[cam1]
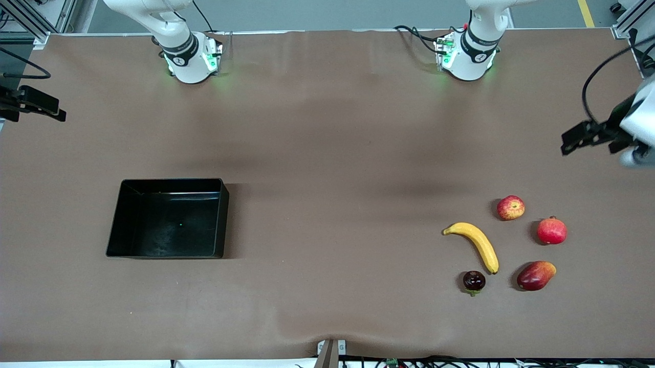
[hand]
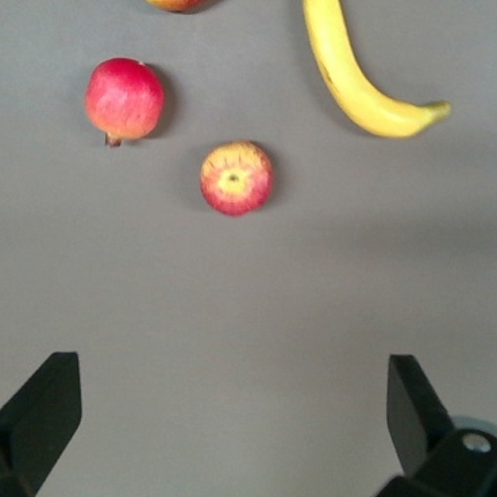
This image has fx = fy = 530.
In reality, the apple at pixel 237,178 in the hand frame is 0.071m wide.
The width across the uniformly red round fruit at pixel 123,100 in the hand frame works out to 0.077m.
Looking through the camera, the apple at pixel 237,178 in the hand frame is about 0.503m away.
